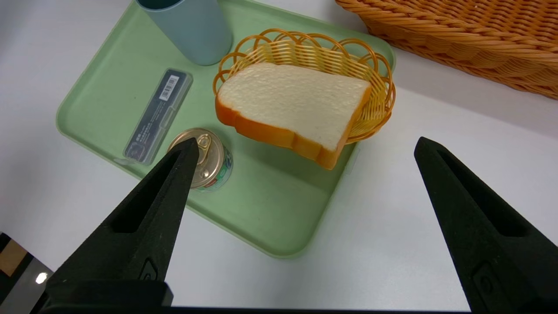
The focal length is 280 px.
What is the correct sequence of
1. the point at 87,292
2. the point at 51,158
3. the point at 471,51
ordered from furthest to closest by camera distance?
the point at 51,158
the point at 471,51
the point at 87,292

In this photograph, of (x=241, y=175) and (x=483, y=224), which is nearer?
(x=483, y=224)

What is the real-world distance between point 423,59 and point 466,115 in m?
0.080

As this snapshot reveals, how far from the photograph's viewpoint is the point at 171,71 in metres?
0.359

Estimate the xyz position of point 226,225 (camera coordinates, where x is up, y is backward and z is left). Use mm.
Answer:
(-72, -306, 59)

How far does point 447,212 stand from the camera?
3.65 inches

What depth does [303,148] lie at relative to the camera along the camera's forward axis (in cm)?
23.2

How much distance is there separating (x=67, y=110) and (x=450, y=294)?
507 mm

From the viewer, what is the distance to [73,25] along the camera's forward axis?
0.440 metres

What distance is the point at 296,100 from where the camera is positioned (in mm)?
257

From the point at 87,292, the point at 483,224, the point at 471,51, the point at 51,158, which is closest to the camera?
the point at 87,292

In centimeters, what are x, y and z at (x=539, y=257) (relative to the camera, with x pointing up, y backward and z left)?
(-2.3, -6.5, -6.0)

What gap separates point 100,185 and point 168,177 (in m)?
0.321

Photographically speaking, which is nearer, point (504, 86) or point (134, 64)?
point (504, 86)

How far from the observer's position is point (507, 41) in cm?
21.8

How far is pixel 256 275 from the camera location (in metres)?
0.286

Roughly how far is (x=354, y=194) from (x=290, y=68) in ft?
0.483

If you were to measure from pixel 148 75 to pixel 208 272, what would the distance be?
27.0 centimetres

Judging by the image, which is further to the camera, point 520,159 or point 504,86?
point 504,86

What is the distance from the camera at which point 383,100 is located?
267 mm

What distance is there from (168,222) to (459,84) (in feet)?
1.081

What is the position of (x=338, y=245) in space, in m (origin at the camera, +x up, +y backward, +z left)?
(-0.086, -0.280, -0.057)

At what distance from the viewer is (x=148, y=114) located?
1.138 ft
